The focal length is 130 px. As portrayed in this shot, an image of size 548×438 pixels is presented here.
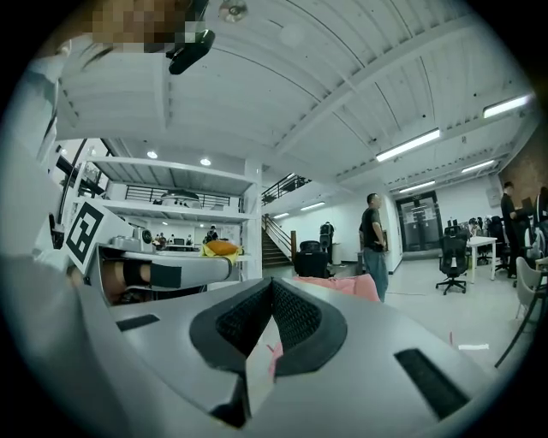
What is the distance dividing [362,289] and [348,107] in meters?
2.17

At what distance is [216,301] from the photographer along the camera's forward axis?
0.221 feet

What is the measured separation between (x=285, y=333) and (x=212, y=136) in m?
2.43

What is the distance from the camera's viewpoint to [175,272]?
0.258 ft

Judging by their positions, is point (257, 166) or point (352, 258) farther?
point (352, 258)

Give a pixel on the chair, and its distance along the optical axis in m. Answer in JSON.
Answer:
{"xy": [351, 287], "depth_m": 0.817}

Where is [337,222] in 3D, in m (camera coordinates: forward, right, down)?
(4.329, 2.276, 0.211)

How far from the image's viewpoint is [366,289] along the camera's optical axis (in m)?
0.73

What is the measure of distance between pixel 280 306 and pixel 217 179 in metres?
1.49

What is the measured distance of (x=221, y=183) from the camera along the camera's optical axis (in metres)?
1.46

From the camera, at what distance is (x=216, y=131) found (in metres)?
1.77

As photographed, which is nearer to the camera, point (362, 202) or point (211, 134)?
point (211, 134)

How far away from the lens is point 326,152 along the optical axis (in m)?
2.39

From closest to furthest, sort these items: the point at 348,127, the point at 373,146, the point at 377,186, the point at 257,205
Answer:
the point at 257,205, the point at 348,127, the point at 373,146, the point at 377,186

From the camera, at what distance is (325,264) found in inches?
67.13

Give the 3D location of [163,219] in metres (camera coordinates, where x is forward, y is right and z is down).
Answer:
(1.284, -1.338, 0.030)

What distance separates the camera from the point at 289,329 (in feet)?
0.25

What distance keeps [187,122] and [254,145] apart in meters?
1.17
